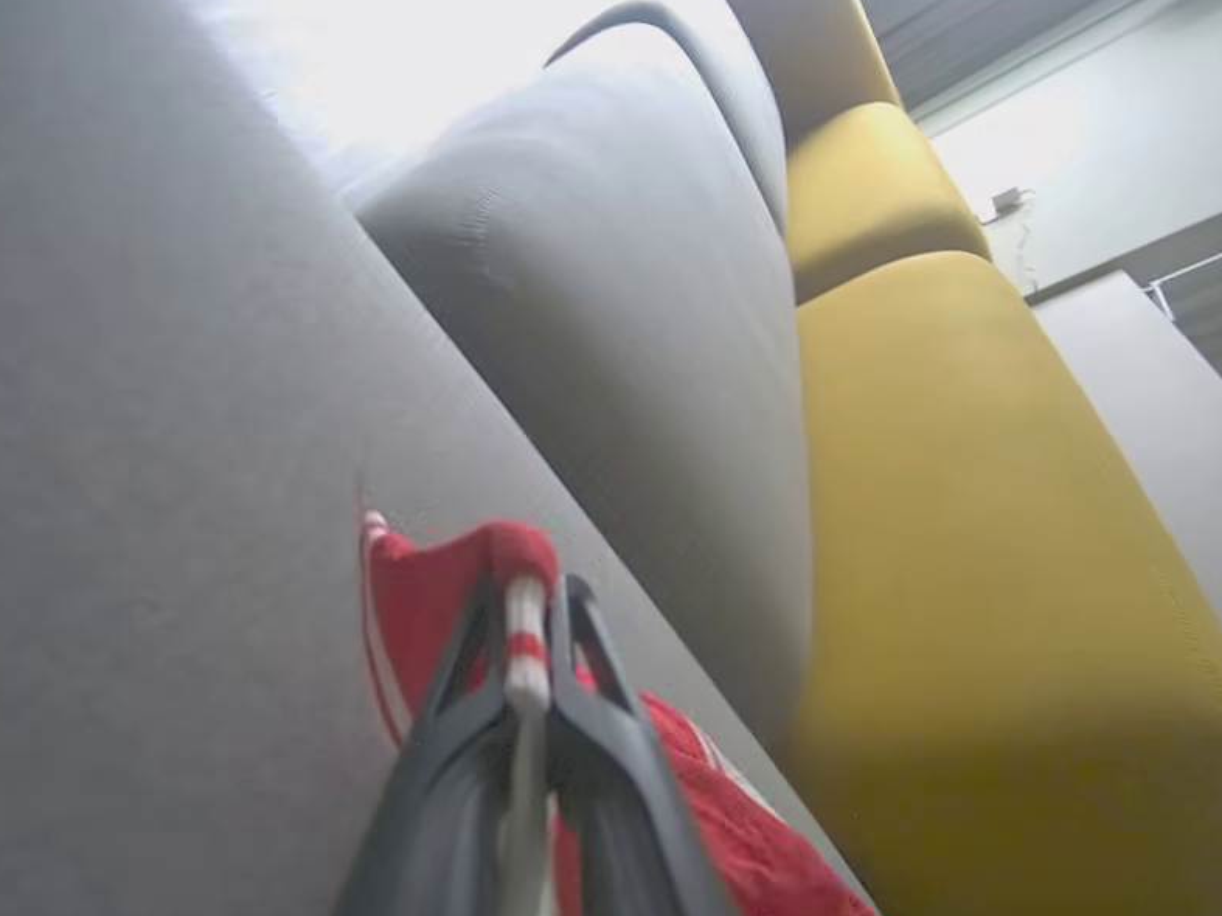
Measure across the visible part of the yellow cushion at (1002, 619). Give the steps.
Physical size ≈ 44.0 cm
Edges: (787, 742), (1163, 529)
Apparent size = √((1163 − 787)² + (742 − 529)²) = 432 px
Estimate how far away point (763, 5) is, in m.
2.28
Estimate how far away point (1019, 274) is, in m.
1.75
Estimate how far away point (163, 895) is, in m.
0.17
